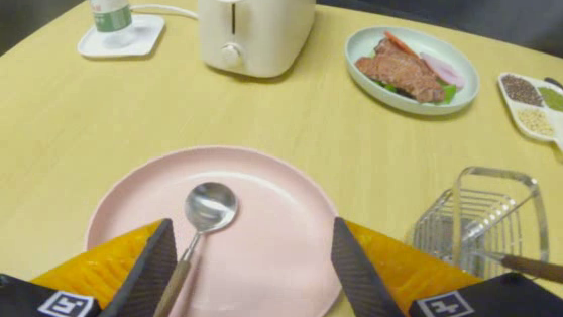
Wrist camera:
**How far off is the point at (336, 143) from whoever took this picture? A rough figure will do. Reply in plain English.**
The distance from the camera to the point at (336, 143) is 36 cm.

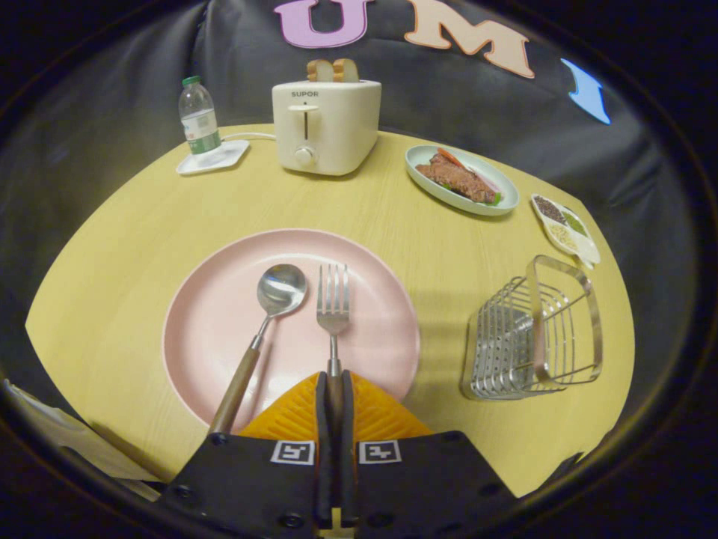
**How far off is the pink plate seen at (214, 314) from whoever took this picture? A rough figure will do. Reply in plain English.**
The distance from the camera to the pink plate seen at (214, 314) is 20 cm.

